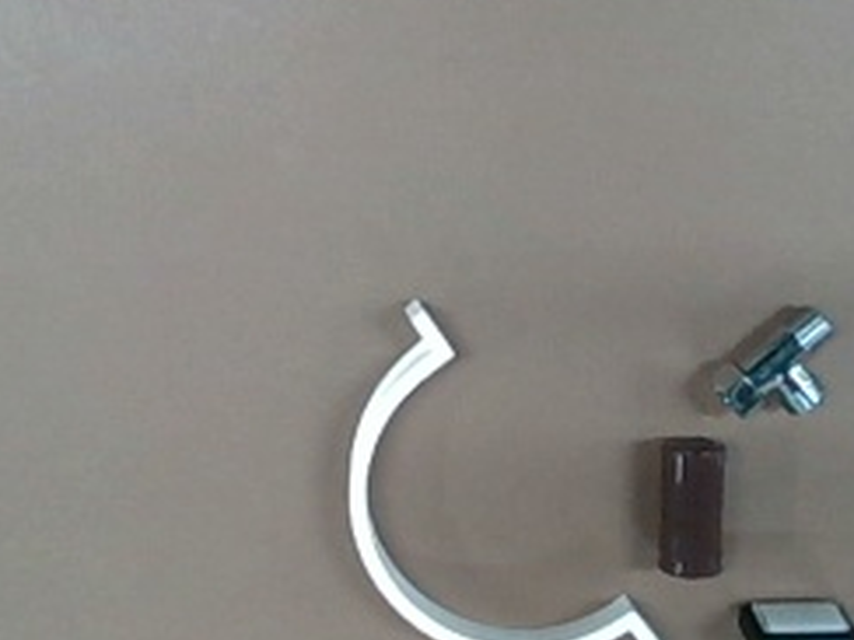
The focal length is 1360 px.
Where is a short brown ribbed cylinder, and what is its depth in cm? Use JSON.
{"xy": [694, 505], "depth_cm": 62.1}
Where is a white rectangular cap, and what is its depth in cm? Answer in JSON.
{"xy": [799, 638], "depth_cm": 62.8}
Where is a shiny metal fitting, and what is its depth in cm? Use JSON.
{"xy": [778, 365], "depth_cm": 61.8}
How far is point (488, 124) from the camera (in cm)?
61.6
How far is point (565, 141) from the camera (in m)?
0.619
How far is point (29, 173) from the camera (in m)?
0.608
